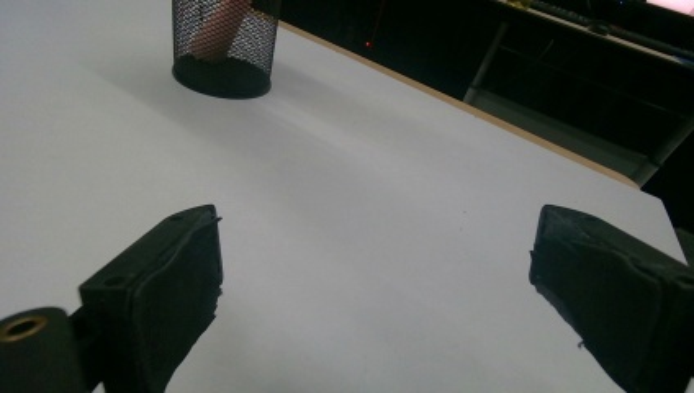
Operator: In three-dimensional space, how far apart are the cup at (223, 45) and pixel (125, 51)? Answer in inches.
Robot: 4.4 inches
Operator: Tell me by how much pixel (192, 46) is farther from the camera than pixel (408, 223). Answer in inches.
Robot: 2.0 inches
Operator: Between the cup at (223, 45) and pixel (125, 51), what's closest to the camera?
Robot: The cup at (223, 45)
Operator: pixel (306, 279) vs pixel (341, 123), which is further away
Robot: Pixel (341, 123)
